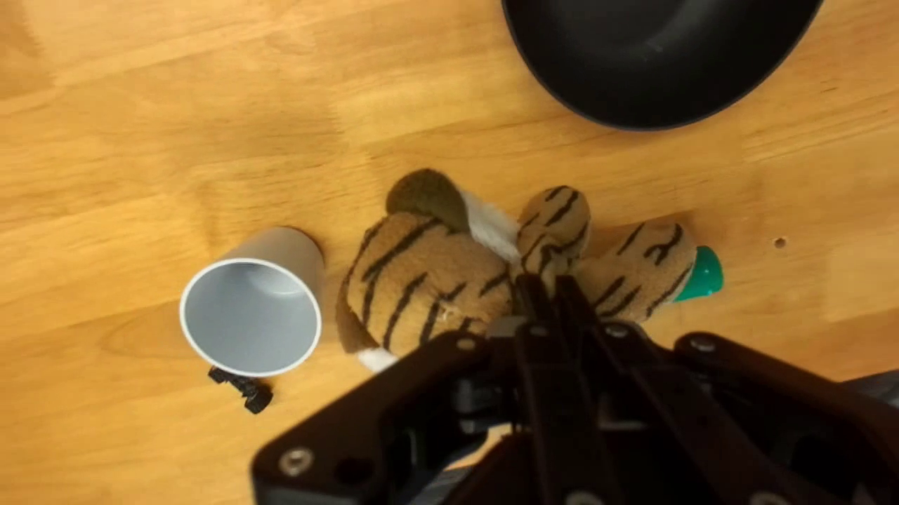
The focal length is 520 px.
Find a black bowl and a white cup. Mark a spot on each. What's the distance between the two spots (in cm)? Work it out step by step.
Black bowl: pixel (647, 64), depth ≈ 32.4 cm
White cup: pixel (251, 313), depth ≈ 35.2 cm
Difference across the image ≈ 30.6 cm
Depth difference = 35.2 − 32.4 = 2.8 cm
Total distance = √(difference across the image² + depth difference²) = √(30.6² + 2.8²) = 30.7 cm
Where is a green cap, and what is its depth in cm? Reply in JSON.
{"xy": [706, 278], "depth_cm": 35.4}
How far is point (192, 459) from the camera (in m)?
0.45
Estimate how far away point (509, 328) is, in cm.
13.9
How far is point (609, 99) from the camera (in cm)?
30.7
